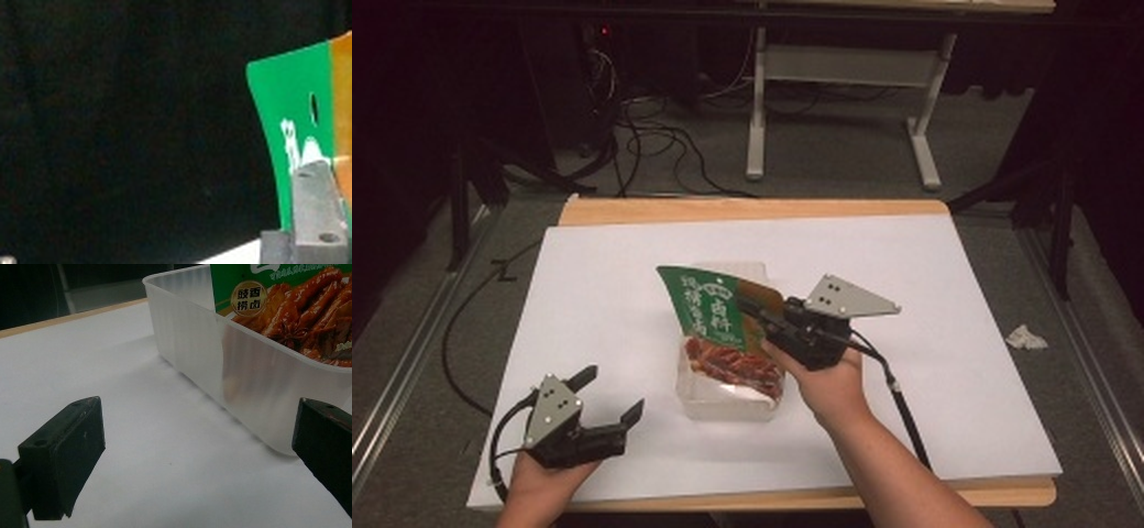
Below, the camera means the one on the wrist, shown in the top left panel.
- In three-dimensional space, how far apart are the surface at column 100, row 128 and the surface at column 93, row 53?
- 14.8 centimeters
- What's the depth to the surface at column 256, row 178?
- 125.8 centimeters
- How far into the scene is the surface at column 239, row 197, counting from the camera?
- 124.8 centimeters
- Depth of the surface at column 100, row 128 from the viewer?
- 109.9 centimeters
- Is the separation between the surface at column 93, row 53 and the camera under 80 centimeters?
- No
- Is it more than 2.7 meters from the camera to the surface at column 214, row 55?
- No
